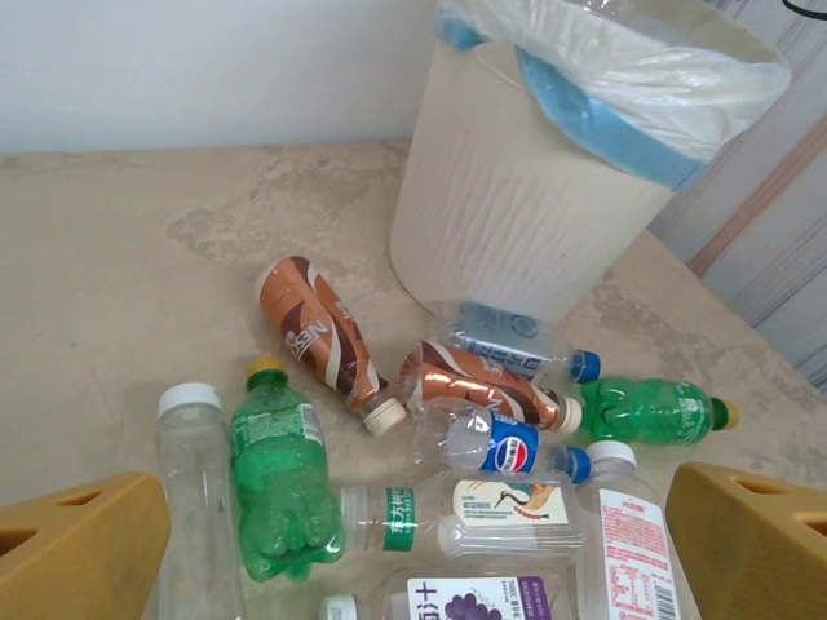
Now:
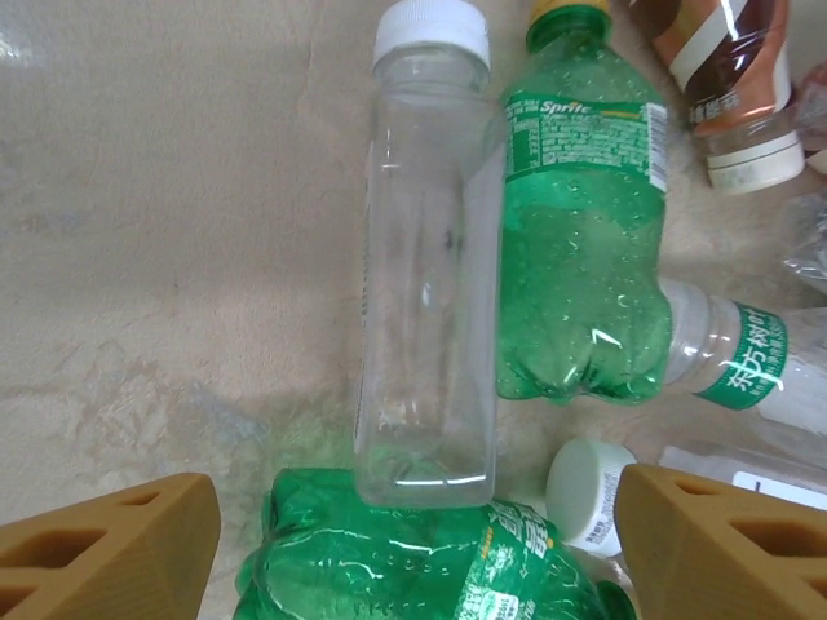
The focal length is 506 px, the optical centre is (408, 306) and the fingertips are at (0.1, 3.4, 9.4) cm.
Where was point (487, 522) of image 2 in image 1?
out of view
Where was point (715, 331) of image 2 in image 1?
[374, 506]
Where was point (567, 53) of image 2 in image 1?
[261, 392]
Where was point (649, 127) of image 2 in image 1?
[301, 414]
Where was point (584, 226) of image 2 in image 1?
[275, 467]
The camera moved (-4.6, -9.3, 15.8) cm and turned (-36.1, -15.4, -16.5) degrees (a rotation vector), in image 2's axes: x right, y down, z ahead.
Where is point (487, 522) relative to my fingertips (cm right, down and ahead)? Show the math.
In image 1: out of view, so can't triangulate
Depth ≈ 17.1 cm
Right of the camera = (x − centre x) × depth / focal length = (487 − 408) × 17.1 / 506 = 2.7 cm
Down from the camera = (y − centre y) × depth / focal length = (522 − 306) × 17.1 / 506 = 7.3 cm
Offset = (right, down, depth) − fingertips = (2.7, 7.3, 17.1) − (0.1, 3.4, 9.4) = (2.6, 3.9, 7.7) cm
Between the fingers? no
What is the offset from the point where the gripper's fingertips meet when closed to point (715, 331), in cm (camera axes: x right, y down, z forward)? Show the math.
In image 1: (374, 506)
Lens distortion: small
Corrected for the turn = (374, 506) rotated by (36.1, 15.4, 16.5) degrees = (505, 180)
Parallax in x = 505 − 715 = -210 px
Pixels from centre = 505 − 408 = 97 px
Depth = (focal length × move right − pixels from centre × move ahead) / parallax = (506 × (-4.6) − 97 × 15.8) / (-210) = (-2327.6 − 1532.6) / (-210) = -3860.2 / (-210) = 18.4 cm
Right of the camera = (x − centre x) × depth / focal length = (715 − 408) × 18.4 / 506 = 11.2 cm
Down from the camera = (y − centre y) × depth / focal length = (331 − 306) × 18.4 / 506 = 0.9 cm
Offset = (right, down, depth) − fingertips = (11.2, 0.9, 18.4) − (0.1, 3.4, 9.4) = (11.1, -2.5, 9.0) cm
Between the fingers? no
